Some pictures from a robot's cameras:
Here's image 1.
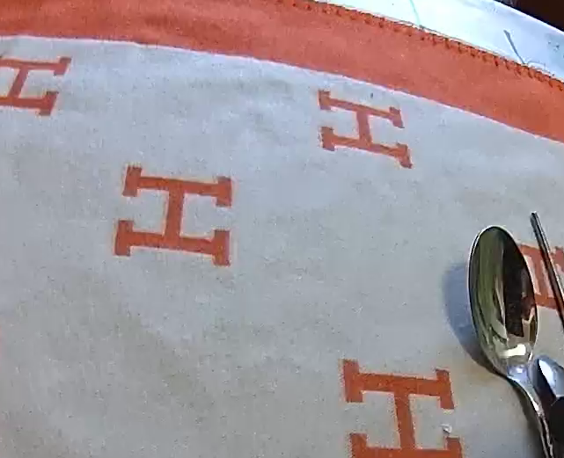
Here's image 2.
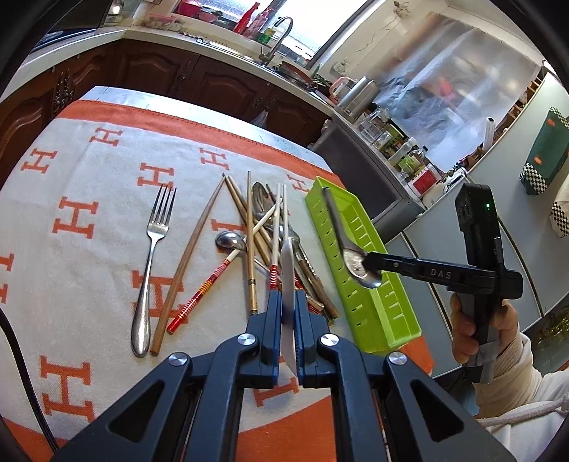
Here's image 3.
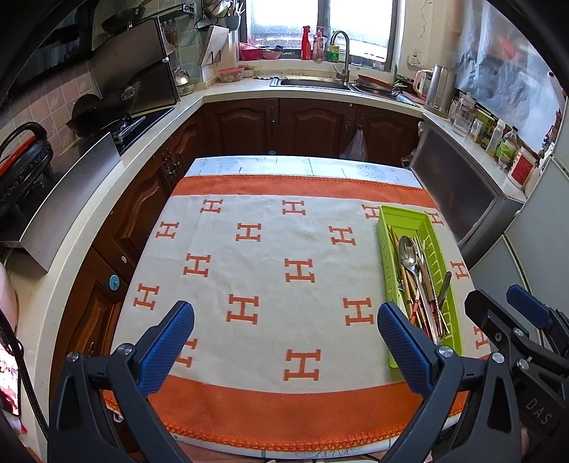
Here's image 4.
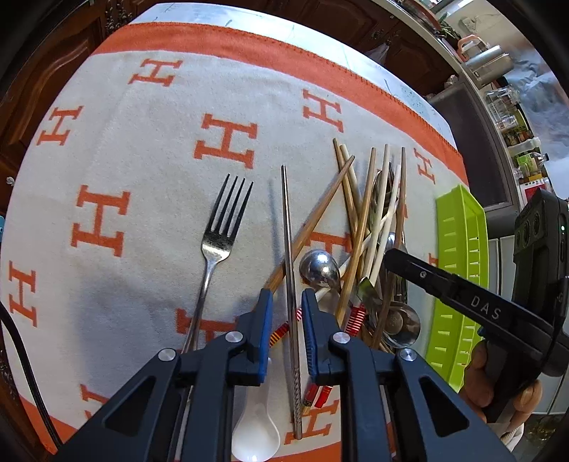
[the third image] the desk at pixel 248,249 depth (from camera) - 0.38 meters.
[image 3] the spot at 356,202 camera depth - 0.46 meters.
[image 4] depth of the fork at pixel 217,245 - 0.14 meters.
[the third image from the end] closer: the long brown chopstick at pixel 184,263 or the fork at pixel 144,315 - The fork.
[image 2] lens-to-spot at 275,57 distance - 1.08 meters.
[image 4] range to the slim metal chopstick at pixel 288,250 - 0.15 meters.
